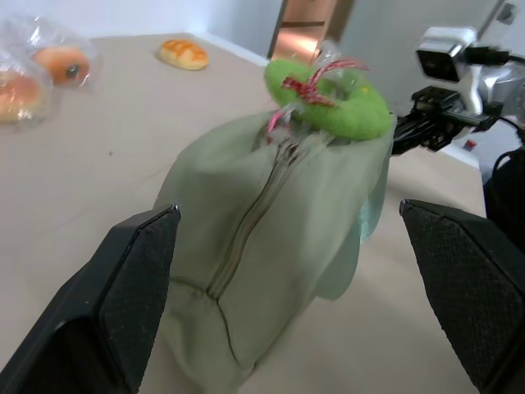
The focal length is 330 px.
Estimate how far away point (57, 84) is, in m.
0.441
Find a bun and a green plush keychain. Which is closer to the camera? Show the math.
Bun: pixel (66, 63), depth ≈ 43.6 cm
Green plush keychain: pixel (356, 115), depth ≈ 18.0 cm
Depths: 18.0 < 43.6
Closer to the camera: green plush keychain
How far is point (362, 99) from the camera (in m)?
0.191
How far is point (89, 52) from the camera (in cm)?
51.2
